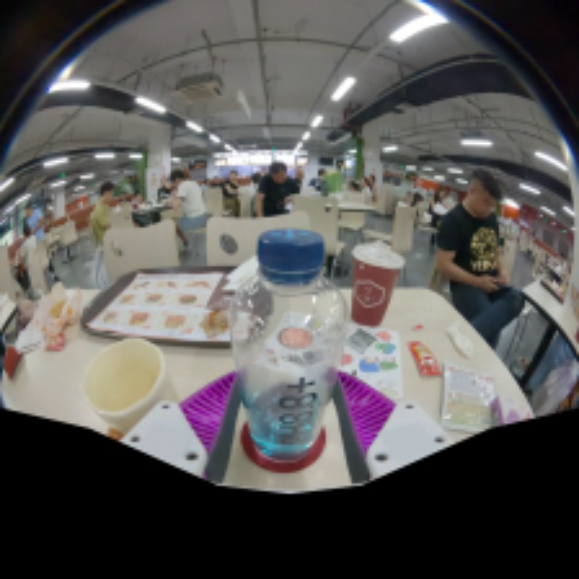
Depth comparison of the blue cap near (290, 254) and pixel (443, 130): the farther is pixel (443, 130).
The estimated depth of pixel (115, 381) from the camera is 6.3 in.
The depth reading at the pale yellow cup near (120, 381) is 6.6 in.
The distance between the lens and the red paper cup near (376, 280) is 13.1 in.
